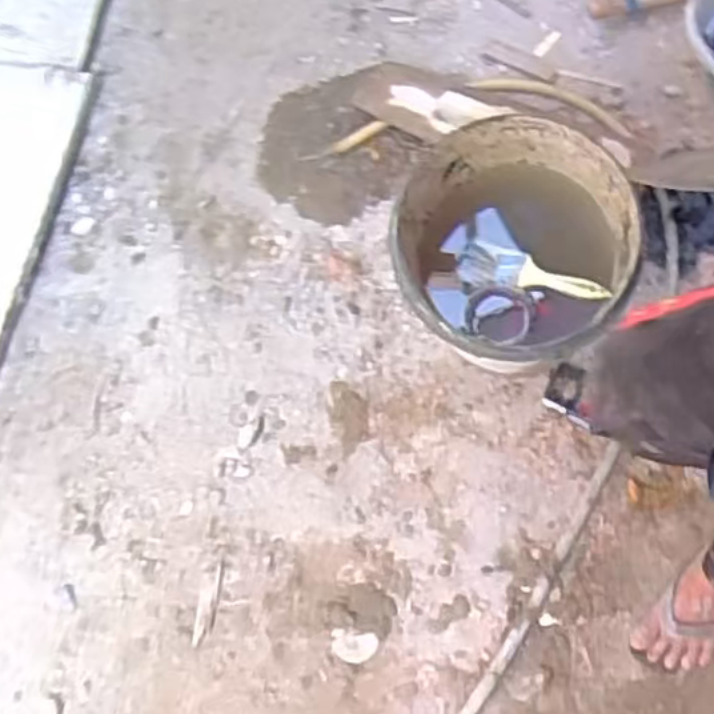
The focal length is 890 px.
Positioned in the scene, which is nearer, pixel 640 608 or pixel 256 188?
pixel 640 608

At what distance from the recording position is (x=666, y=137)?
1364 millimetres

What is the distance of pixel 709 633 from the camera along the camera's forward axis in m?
1.18

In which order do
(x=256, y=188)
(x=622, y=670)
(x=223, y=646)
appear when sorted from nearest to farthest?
(x=622, y=670)
(x=223, y=646)
(x=256, y=188)

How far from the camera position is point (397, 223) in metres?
1.07

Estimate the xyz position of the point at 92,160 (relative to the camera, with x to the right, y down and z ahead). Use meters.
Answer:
(-0.440, -0.343, 1.584)

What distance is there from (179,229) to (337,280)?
0.926ft

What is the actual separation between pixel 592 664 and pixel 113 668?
2.165 ft

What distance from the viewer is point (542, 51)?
1470mm

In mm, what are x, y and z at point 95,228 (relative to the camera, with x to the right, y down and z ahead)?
(-422, -221, 1552)

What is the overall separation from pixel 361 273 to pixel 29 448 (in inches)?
21.67

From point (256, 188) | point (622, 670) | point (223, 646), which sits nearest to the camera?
point (622, 670)

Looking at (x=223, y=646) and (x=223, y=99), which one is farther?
(x=223, y=99)

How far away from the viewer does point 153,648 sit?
1.37 meters

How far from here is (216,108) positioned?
157.9 centimetres

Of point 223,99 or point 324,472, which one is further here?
point 223,99

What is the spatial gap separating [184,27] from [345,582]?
1.00 meters

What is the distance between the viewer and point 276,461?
4.597 ft

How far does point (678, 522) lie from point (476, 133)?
0.63 metres

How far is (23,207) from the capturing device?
1.55m

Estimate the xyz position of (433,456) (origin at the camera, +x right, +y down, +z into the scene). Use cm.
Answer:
(12.0, 14.3, 134.8)

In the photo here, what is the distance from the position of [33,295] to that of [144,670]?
59.6cm

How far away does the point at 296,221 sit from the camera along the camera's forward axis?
1.49m
